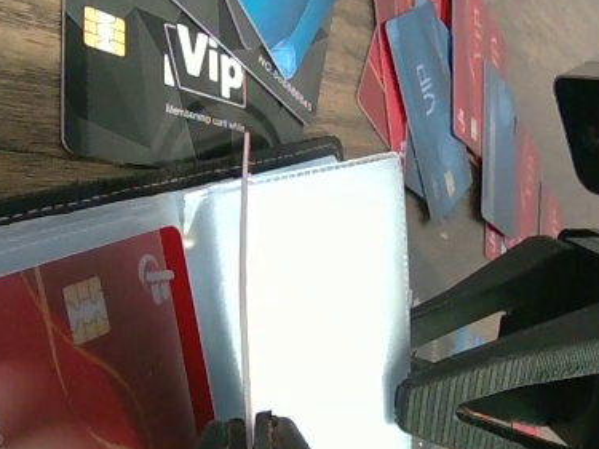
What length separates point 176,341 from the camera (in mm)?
128

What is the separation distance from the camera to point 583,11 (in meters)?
0.576

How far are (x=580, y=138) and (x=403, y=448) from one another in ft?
0.368

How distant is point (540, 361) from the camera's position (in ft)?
0.530

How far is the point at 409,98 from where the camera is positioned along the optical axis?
252 mm

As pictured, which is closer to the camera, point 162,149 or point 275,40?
point 162,149

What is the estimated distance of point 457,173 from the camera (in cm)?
29.1

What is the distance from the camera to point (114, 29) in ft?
0.436

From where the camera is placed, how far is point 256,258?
0.147 metres

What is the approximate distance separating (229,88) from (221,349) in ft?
0.223

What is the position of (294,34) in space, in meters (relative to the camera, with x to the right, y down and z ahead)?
(-0.002, -0.056, 0.186)

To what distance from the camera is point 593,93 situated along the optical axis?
0.191 m

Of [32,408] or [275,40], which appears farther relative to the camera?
[275,40]

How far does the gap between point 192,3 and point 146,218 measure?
2.41 inches

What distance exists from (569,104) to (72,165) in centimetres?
15.5

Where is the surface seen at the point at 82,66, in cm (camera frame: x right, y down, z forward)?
(-4.5, -3.3, 12.5)

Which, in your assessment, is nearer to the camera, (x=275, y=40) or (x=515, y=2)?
(x=275, y=40)

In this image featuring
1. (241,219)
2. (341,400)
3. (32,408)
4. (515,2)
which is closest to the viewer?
(32,408)

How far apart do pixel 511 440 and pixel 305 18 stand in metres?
0.135

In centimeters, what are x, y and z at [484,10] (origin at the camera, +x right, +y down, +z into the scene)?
(9.7, -11.3, 33.9)

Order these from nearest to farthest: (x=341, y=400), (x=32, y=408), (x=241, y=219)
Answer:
1. (x=32, y=408)
2. (x=241, y=219)
3. (x=341, y=400)

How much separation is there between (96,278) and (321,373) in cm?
6.8

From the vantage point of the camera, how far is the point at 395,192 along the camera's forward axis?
0.569 ft
